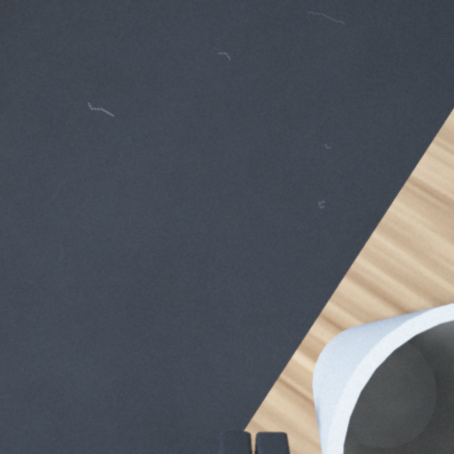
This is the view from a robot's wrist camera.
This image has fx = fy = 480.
- How far ahead of your fingertips is the surface at (409, 216), counting only the way the gripper faces? No need to be exact. Don't use digits.
- Nine centimetres.
- How far left or right of the fingertips is the surface at (409, 216)? No need to be exact. Don't use digits.
- Right seven centimetres.
- do i go right to grab the surface at (165, 343)?
- No.
